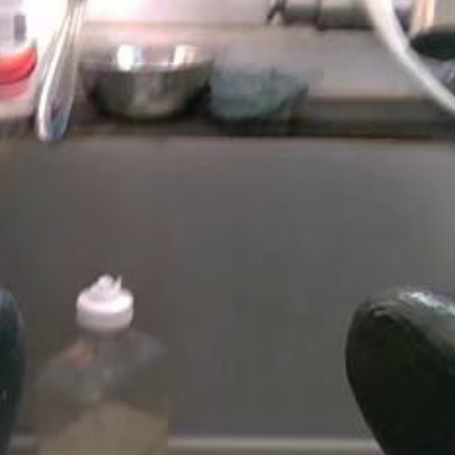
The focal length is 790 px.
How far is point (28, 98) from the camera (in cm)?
45.5
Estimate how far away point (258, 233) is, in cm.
47.7
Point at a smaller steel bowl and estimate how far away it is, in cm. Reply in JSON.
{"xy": [133, 81], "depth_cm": 45.6}
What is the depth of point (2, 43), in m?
0.442
